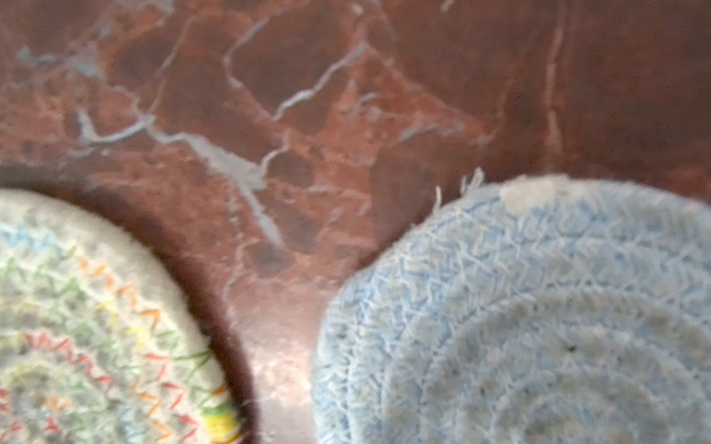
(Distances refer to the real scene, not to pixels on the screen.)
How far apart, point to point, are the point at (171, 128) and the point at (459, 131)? approx 62 mm
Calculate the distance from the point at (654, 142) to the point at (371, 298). Somewhere around 61 mm.
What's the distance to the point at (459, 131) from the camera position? 82 mm.
